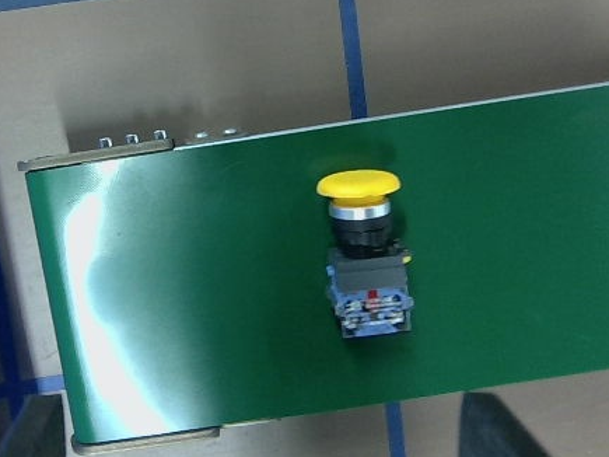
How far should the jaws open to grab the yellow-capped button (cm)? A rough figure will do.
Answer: Around 2 cm.
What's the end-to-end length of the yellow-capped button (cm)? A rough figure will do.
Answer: Around 4 cm.
